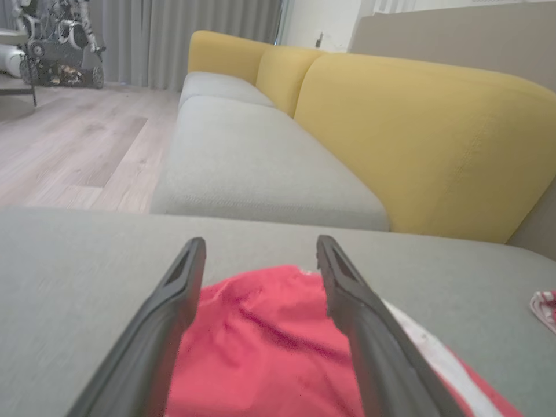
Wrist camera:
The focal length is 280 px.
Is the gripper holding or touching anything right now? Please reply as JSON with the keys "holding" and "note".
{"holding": null, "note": "The fingers are apart with cloth visible between them, but nothing looks gripped; whether they touch the cloth is unclear."}

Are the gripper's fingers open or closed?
The gripper's fingers are open.

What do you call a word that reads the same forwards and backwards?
A word that reads the same in both directions is called a palindrome.

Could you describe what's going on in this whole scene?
A dark two-fingered gripper is positioned over a long sofa with grey seats and yellow back cushions, with a red and white cloth lying in front of it. Behind the sofa there is a pale wood floor, grey curtains and some dark machinery with wheels in the far corner.

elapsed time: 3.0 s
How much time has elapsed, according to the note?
3.0 seconds

please estimate depth for pixel 327,62
I need it in metres.
1.28 metres

